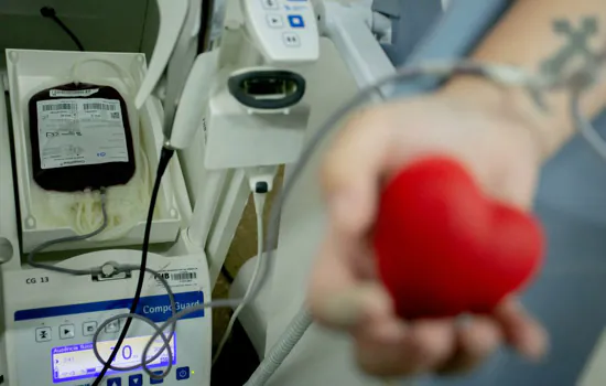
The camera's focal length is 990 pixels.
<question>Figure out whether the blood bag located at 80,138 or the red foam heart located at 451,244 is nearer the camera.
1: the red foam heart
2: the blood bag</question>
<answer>1: the red foam heart</answer>
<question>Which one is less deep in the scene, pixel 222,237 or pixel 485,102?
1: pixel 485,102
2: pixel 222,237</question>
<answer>1: pixel 485,102</answer>
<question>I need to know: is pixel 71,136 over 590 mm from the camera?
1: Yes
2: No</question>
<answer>1: Yes</answer>
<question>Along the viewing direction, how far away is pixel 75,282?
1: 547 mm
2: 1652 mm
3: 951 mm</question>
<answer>3: 951 mm</answer>
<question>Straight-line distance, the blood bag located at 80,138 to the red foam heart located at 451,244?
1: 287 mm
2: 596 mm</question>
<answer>2: 596 mm</answer>
